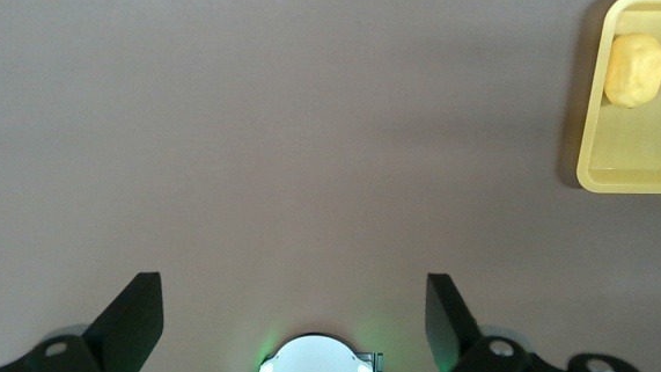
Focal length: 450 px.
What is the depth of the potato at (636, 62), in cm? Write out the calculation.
Physical size: about 8.7 cm
Edge pixels: (628, 107), (642, 34)
Size in pixels = sqrt((642 - 628)^2 + (107 - 34)^2) = 74 px
Depth = focal length * physical size / size in pixels = 450 * 8.7 / 74 = 52.9 cm
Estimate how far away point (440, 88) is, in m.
0.583
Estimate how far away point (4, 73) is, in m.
0.610
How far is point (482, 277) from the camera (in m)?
0.657
